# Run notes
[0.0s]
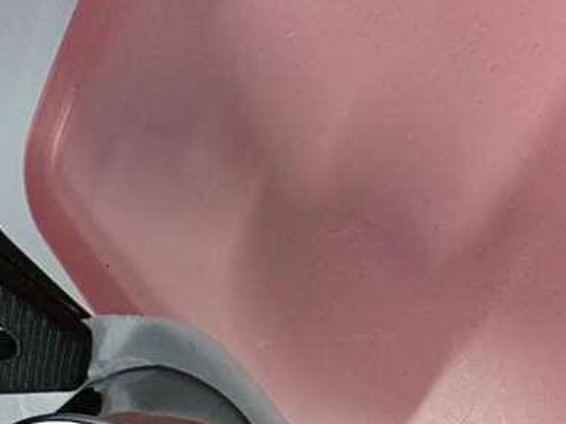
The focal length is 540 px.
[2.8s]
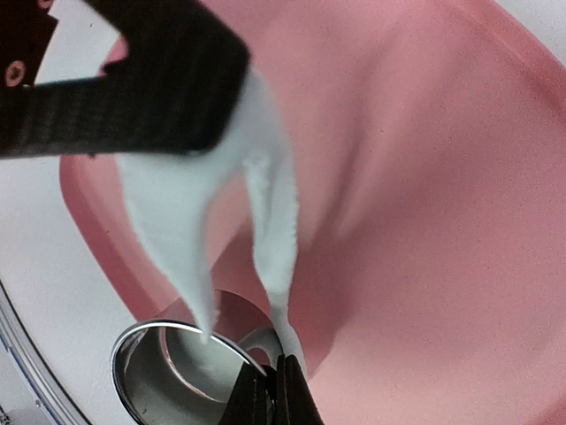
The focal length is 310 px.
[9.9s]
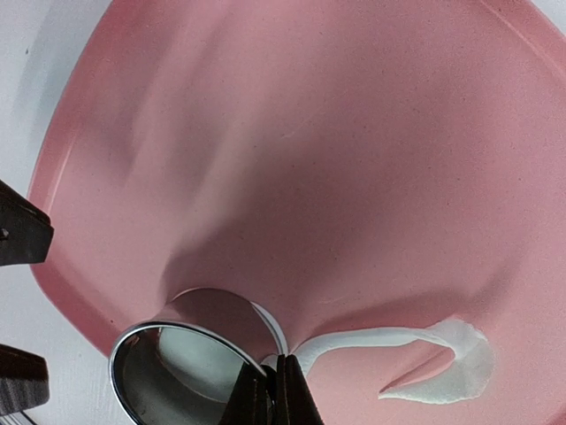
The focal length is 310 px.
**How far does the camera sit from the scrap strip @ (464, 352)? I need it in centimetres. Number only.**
10.1

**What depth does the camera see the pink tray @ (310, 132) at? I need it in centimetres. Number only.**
9.7

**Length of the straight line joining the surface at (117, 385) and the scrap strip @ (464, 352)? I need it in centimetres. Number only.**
13.5

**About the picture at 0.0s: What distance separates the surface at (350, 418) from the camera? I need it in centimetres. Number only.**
15.3

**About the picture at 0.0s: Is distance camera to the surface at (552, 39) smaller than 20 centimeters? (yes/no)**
yes

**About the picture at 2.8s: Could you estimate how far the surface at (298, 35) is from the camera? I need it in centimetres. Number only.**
11.5

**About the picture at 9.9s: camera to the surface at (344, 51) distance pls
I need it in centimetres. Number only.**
9.0

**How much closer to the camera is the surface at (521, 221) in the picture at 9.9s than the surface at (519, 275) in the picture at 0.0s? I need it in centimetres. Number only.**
3.5

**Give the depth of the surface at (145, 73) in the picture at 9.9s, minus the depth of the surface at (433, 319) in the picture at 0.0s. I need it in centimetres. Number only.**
-3.4

